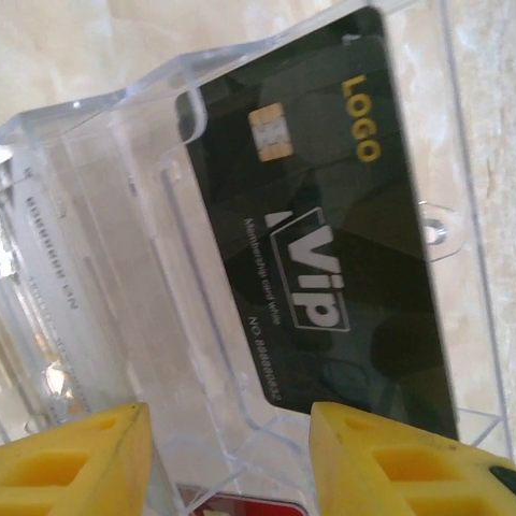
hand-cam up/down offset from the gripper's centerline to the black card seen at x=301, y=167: Up by 2.0 inches
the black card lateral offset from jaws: Right by 0.6 inches
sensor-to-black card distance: 3.5 inches
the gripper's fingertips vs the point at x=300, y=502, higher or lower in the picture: Higher
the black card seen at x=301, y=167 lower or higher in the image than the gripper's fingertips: Higher
